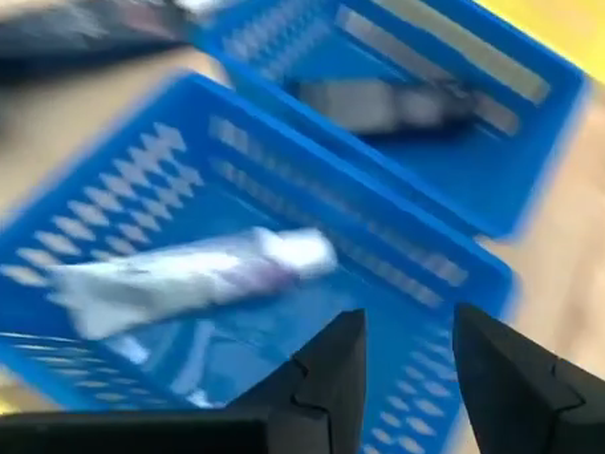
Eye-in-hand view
**Question:** If the left and right halves of the photo were swapped, would the white tube end up in the right half?
A: no
B: yes
**Answer:** B

**Question:** If the dark bottle at pixel (x=390, y=106) started tipping sideways toward the white tube, which side of the dark bottle at pixel (x=390, y=106), left or right as the camera sees it, would need a brace?
A: left
B: right
**Answer:** A

**Question:** With y measured upward from the image's bottom edge, is the y of the white tube less than the y of the dark bottle at pixel (x=390, y=106)?
A: no
B: yes
**Answer:** B

**Question:** In a NumPy image array indexed as img[row, col] with row 0 at the top, is the row index of the white tube smaller than that of the dark bottle at pixel (x=390, y=106)?
A: yes
B: no
**Answer:** B

